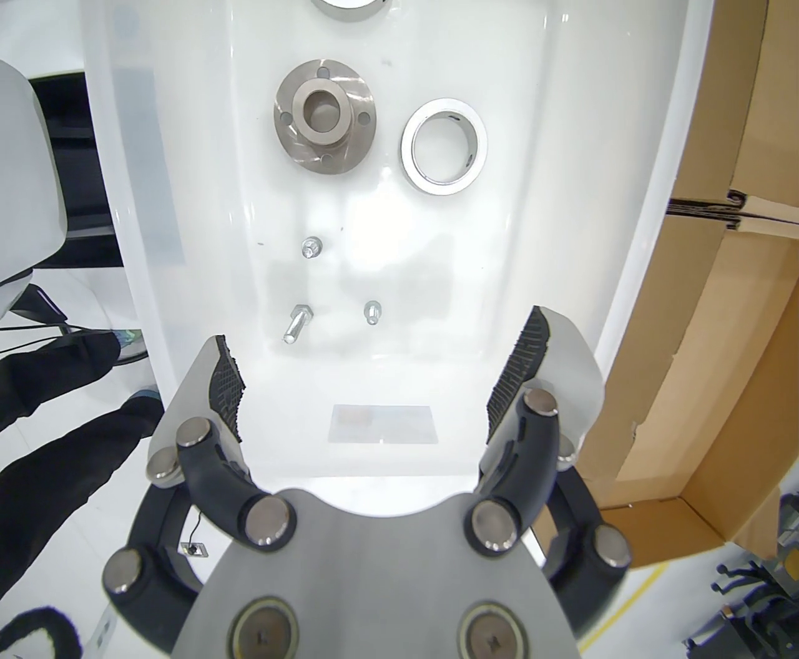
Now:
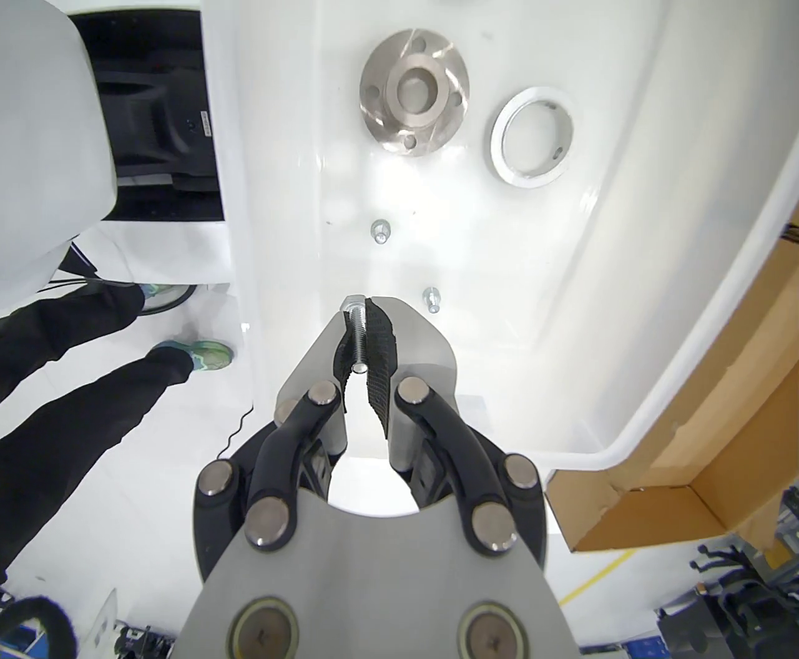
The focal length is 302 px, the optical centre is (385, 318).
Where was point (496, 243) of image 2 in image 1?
[427, 251]
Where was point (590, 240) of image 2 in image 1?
[519, 242]
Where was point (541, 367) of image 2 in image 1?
[496, 376]
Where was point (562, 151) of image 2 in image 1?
[472, 157]
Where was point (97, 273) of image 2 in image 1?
[68, 322]
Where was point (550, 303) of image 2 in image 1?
[492, 308]
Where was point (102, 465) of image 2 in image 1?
[78, 531]
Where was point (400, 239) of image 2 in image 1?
[334, 255]
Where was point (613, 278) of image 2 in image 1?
[550, 278]
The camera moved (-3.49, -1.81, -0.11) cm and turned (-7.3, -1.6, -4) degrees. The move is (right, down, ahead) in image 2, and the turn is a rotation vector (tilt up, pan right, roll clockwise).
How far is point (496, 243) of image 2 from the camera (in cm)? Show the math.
Match in image 1: (427, 251)
Lens distortion: small
Without the rotation = (427, 251) rotated by (7.3, 1.6, 4) degrees = (444, 212)
Shift in x = 444 - 496 = -52 px
Pixels from centre = 444 - 385 = 59 px
Depth = (focal length * move right - pixels from centre * move ahead) / shift = (302 * (-3.49) - 59 * (-0.11)) / (-52) = (-1053.98 - (-6.49)) / (-52) = -1047.49 / (-52) = 20.1 cm
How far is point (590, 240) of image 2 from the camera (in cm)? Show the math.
Match in image 1: (519, 242)
Lens distortion: too large to triangulate
Estimated depth: about 19.0 cm
